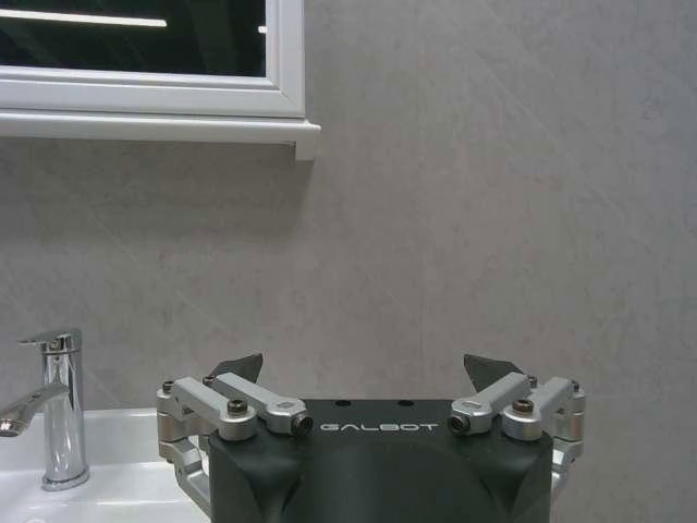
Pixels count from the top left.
- From the camera, how far is the tap at pixel column 53, row 409 in inches?
= 20.3
- What depth does the camera see the spot at column 319, row 210 at in inches?
= 25.7
- From this vantage point, how far off is the spot at column 264, row 300 in inches?
= 25.2
- Depth of the spot at column 595, row 150 from the viewer in inches?
= 27.8
- Compute the norm of the vector from the tap at pixel column 53, row 409 to the spot at column 211, row 333. Report lengths in inches.
= 8.3
- How far from the camera would you say the spot at column 492, row 301 is in inches?
= 27.0
